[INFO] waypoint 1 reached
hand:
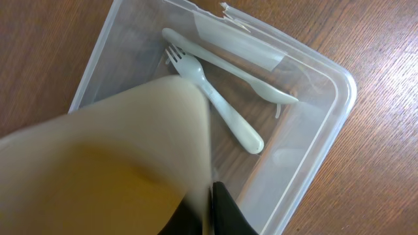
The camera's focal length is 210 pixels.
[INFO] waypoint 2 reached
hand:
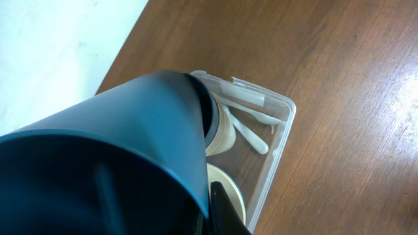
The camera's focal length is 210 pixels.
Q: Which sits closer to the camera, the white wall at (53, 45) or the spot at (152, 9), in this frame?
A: The white wall at (53, 45)
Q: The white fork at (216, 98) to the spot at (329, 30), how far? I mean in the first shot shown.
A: Roughly 5.7 inches
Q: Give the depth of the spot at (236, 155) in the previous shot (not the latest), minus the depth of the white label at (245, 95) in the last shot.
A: -4.7 inches
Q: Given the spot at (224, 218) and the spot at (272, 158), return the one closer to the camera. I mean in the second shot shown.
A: The spot at (224, 218)
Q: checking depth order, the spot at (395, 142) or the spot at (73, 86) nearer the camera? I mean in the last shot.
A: The spot at (395, 142)
